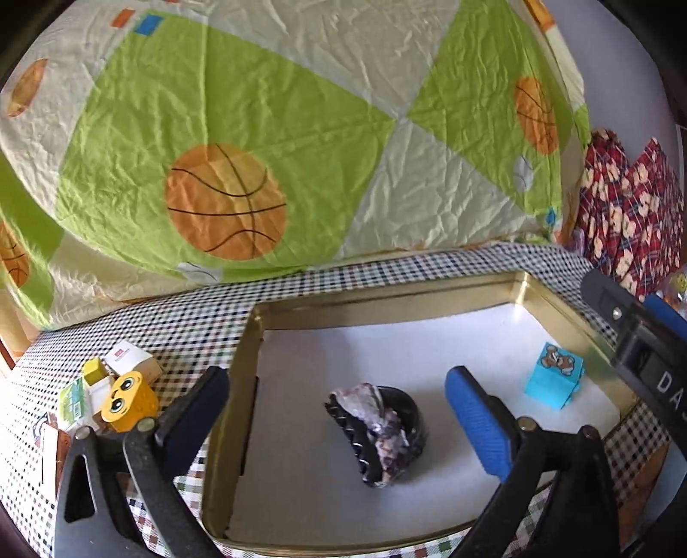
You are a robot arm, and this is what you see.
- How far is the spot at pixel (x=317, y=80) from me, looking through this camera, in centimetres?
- ~24 centimetres.
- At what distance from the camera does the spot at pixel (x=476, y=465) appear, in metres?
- ~0.12 metres.
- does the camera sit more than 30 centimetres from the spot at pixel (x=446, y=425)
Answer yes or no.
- No.
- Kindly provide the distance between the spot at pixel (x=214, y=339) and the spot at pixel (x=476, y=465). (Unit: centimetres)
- ~27 centimetres.
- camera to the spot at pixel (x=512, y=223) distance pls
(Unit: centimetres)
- ~38 centimetres.
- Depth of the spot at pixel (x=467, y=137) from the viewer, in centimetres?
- ~30 centimetres.
